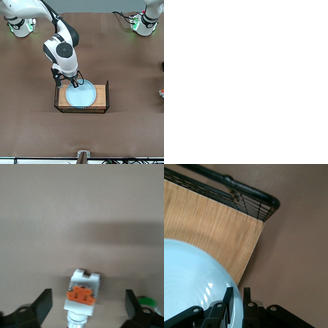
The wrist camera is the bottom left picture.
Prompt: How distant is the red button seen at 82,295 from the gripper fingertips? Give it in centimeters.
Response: 0.8 cm.

